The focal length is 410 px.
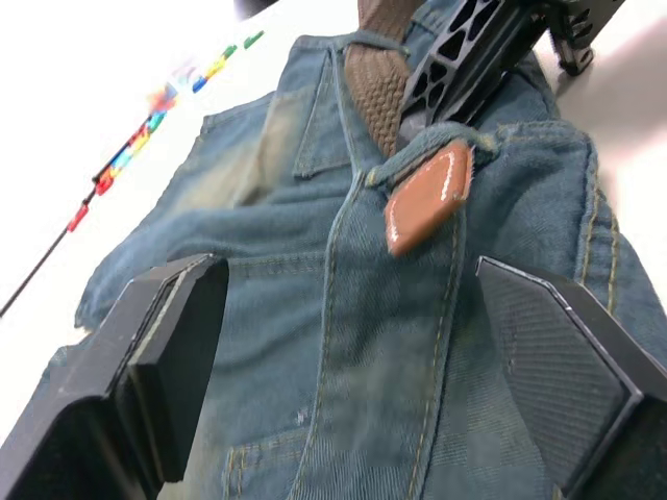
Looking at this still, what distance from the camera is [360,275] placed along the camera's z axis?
14.1 cm

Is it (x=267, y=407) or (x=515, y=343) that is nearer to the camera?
(x=515, y=343)

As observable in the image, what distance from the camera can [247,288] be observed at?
22.4 cm

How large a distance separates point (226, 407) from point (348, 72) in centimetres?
19.4

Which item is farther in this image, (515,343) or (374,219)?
(374,219)

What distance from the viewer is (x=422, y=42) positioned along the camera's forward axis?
0.27 m

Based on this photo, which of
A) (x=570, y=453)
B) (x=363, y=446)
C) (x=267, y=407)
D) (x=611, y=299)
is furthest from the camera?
(x=267, y=407)

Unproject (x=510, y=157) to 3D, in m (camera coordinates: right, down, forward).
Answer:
(0.063, -0.031, 0.141)

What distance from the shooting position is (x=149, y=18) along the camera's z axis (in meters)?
0.69

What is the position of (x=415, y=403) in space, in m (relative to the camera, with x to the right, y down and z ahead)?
(0.027, 0.050, 0.128)

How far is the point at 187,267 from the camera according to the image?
0.09 metres

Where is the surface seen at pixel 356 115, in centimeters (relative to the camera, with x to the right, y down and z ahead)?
(1.6, -7.6, 23.3)

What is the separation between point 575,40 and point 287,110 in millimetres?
208

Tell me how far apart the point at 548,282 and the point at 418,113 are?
0.410 ft

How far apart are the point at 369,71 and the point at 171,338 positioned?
206 mm

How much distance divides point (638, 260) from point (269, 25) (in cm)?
65.6

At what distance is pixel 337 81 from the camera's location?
0.27m

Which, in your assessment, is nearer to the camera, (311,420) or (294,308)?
(311,420)

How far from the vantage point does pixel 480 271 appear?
0.13 m

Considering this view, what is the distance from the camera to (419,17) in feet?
0.93

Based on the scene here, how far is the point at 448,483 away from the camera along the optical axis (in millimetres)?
114

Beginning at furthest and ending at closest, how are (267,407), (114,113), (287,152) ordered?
(114,113) > (287,152) > (267,407)

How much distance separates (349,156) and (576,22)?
5.08 inches
